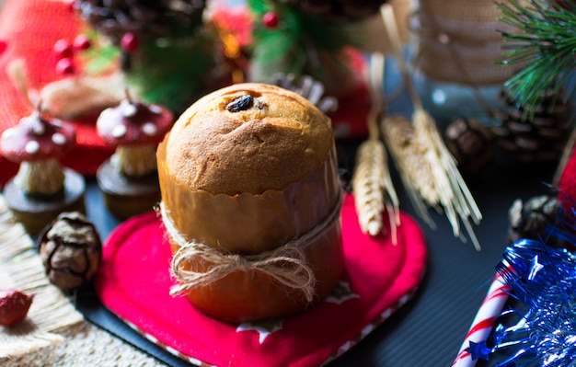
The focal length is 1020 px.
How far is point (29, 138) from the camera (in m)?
0.536
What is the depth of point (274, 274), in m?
0.476
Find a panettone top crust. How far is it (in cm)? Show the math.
Location: (247, 140)
Endpoints: (158, 156), (331, 129)
Size in pixels = sqrt((331 - 158)^2 + (156 - 129)^2) = 175 px
True size ≈ 8.1 cm
Depth = focal length * true size / size in pixels = 1020 * 8.1 / 175 = 47.2 cm
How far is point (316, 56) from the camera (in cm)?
64.8
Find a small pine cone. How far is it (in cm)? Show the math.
Location: (535, 129)
Endpoints: (496, 137), (571, 121)
Size in pixels = sqrt((571 - 496)^2 + (137 - 121)^2) = 77 px
True size ≈ 4.5 cm
Depth = focal length * true size / size in pixels = 1020 * 4.5 / 77 = 59.6 cm
